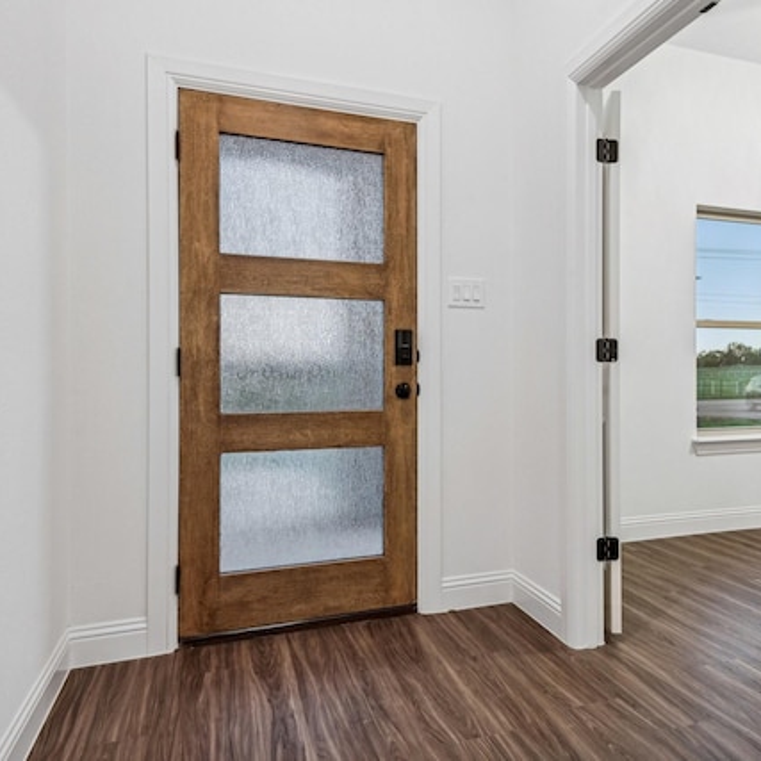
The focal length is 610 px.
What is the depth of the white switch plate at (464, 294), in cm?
264.6
